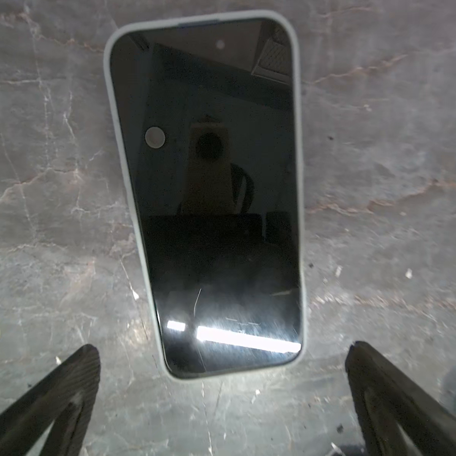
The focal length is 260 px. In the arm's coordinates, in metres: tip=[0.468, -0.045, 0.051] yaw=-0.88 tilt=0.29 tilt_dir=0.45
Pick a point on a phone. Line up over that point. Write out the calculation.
Phone: pixel (216, 198)
Where the gripper would land: (218, 317)
Error right in the image ≈ 0.000 m
Error up in the image ≈ 0.055 m
Image right, in the arm's axes = (cos(yaw), sin(yaw)) = (cos(-0.88), sin(-0.88)) = (0.637, -0.771)
Image up, in the arm's axes = (-sin(yaw), cos(yaw)) = (0.771, 0.637)
Move = error right × image right + error up × image up = 0.000 × (0.637, -0.771) + 0.055 × (0.771, 0.637) = (0.042, 0.035) m
Target = tip + move = (0.468, -0.045) + (0.042, 0.035) = (0.510, -0.010) m
Length of the move = √(0.042² + 0.035²) = 0.055 m
Lined up already (within 0.02 m)? 0.055 ≥ 0.02, so no
